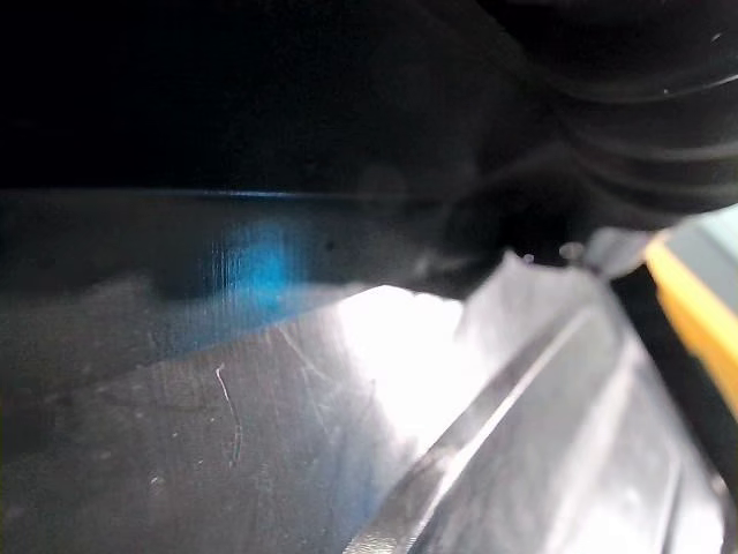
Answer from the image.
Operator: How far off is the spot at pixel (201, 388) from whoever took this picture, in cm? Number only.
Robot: 6.1
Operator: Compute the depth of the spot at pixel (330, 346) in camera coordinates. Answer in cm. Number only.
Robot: 8.0
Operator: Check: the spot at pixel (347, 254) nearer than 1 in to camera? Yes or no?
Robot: no
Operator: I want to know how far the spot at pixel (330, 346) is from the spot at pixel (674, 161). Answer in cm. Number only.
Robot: 7.2
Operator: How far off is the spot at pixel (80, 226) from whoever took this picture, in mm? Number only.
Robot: 53
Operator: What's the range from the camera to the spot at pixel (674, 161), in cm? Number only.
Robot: 5.6
